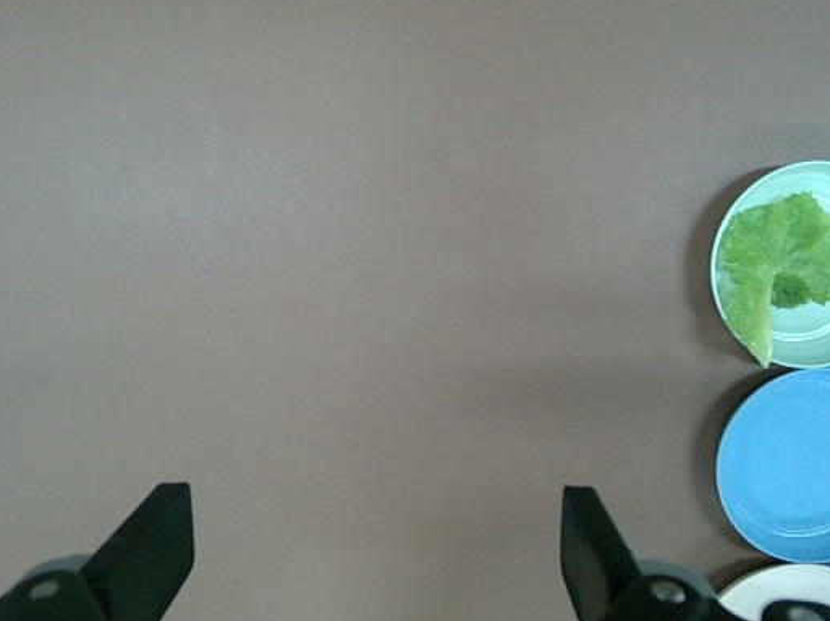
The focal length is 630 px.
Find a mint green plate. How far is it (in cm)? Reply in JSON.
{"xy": [816, 335], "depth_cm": 61.5}
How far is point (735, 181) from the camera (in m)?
0.614
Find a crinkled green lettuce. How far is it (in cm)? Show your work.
Pixel: (783, 254)
Endpoints: (734, 215), (810, 301)
Size in the image = √((810 - 734)² + (301 - 215)²) = 115 px
True size ≈ 11.2 cm
Distance from the camera = focal length · true size / size in the image = 630 · 11.2 / 115 = 61.4 cm
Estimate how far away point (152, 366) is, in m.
0.621
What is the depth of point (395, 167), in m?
0.607
